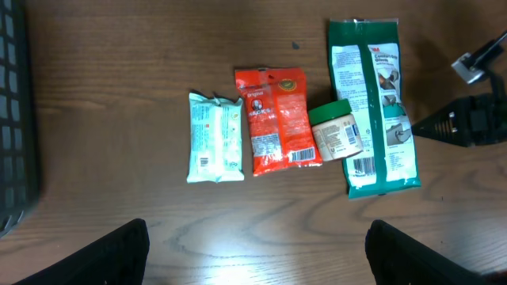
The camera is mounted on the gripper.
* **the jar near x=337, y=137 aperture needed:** 6.1 cm
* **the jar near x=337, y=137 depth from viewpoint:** 37.3 cm
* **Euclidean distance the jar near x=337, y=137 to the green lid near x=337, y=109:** 4.0 cm
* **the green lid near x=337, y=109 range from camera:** 37.4 cm
